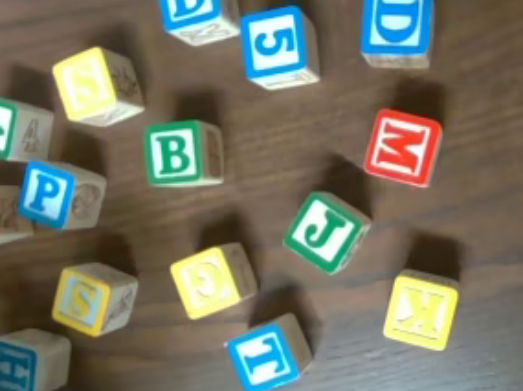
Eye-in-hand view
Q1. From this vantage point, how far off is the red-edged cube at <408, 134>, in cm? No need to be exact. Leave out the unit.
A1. 27

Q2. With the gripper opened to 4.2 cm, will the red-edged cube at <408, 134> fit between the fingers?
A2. yep

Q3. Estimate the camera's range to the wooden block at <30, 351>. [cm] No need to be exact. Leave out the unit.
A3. 33

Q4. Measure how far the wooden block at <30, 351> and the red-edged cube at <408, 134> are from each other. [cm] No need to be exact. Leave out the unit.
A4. 24

